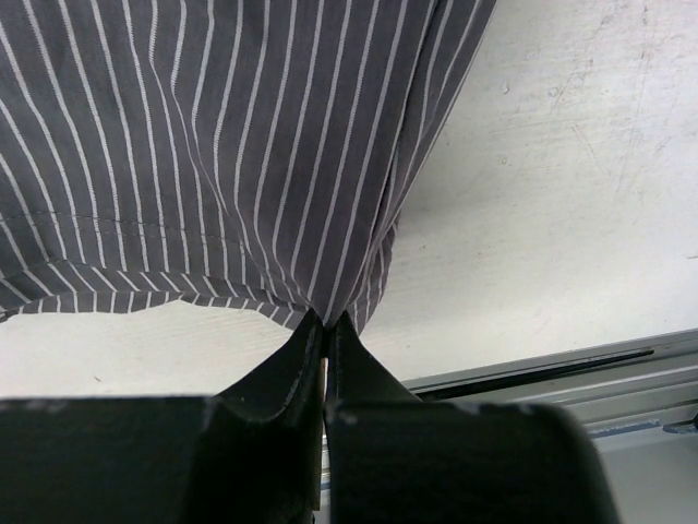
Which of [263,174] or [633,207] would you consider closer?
[263,174]

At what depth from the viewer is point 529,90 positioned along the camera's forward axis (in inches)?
5.56

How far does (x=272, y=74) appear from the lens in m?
0.124

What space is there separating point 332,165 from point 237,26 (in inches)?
1.86

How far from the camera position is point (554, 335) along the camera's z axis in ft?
0.733

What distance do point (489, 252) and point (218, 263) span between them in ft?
0.364

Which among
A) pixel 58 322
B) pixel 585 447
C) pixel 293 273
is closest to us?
pixel 585 447

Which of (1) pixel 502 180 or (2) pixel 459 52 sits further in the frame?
(1) pixel 502 180

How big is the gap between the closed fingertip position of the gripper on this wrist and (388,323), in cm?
5.8

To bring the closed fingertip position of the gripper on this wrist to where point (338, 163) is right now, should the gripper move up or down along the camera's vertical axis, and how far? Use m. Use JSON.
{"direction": "up", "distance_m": 0.051}

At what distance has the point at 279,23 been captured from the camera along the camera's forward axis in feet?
0.385

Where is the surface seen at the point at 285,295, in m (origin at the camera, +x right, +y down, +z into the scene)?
(-0.024, 0.011, 0.169)

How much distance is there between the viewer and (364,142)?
0.445 ft

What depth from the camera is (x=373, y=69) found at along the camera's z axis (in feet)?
0.408

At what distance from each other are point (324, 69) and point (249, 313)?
105mm

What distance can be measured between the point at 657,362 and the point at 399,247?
0.199m

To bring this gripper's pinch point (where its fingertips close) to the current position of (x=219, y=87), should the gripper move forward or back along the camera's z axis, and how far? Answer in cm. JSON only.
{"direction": "back", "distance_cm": 2.5}

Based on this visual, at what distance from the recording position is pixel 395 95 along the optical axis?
129 mm

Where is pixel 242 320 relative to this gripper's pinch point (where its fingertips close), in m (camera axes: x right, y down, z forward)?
(-0.040, 0.006, 0.038)

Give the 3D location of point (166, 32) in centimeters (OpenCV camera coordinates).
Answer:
(-5.0, -6.4, 11.7)

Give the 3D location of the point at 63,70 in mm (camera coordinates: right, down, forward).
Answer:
(-81, -56, 121)

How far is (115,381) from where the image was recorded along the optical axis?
0.201m

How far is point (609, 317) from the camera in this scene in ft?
0.722

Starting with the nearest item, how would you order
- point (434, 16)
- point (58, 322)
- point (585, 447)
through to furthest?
1. point (585, 447)
2. point (434, 16)
3. point (58, 322)

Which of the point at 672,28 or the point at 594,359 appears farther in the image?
the point at 594,359

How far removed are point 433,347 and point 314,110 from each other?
0.440 ft

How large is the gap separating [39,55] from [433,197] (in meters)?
0.130
